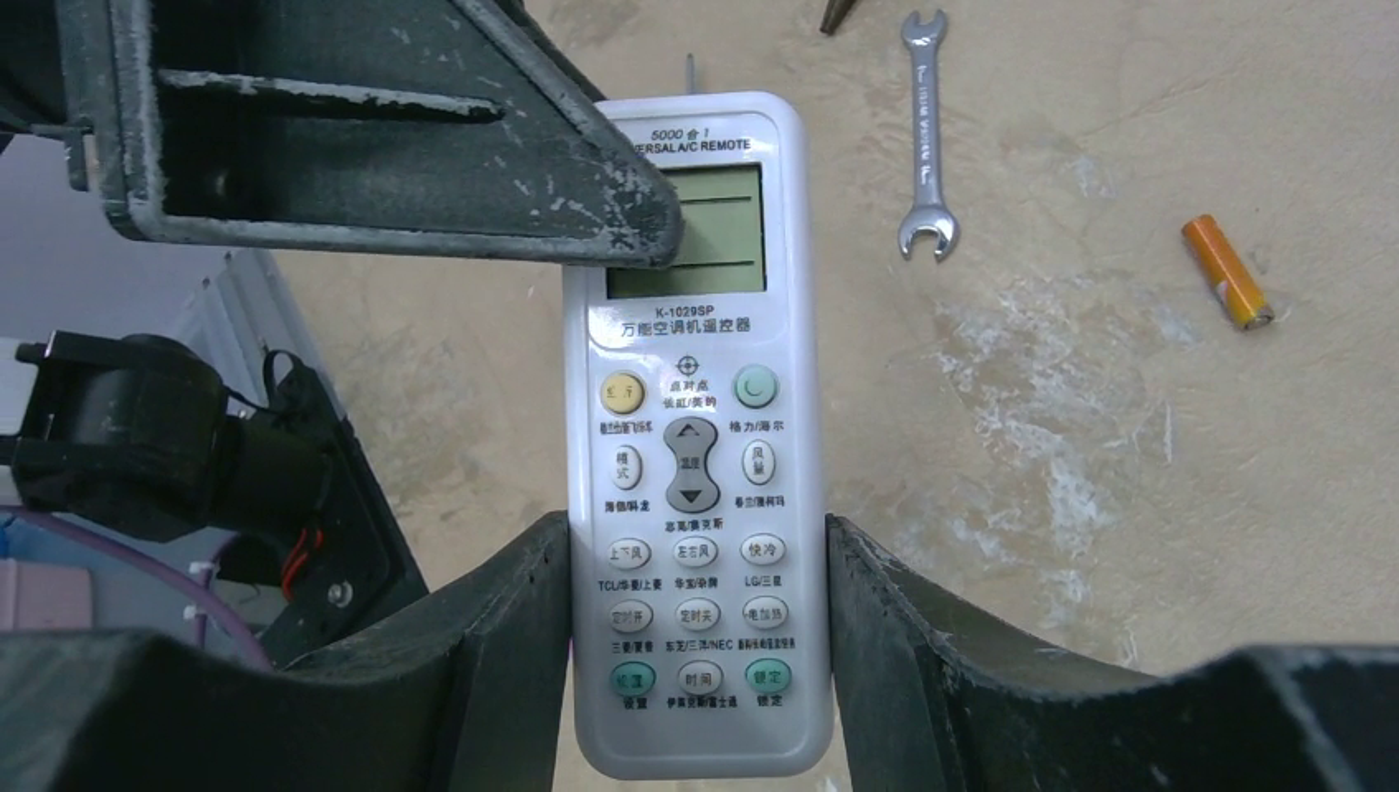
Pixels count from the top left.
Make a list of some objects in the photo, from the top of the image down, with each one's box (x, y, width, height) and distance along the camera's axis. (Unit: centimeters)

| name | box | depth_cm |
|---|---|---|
| metal wrench | [899, 10, 60, 251] | 30.5 |
| orange battery | [1181, 214, 93, 116] | 23.5 |

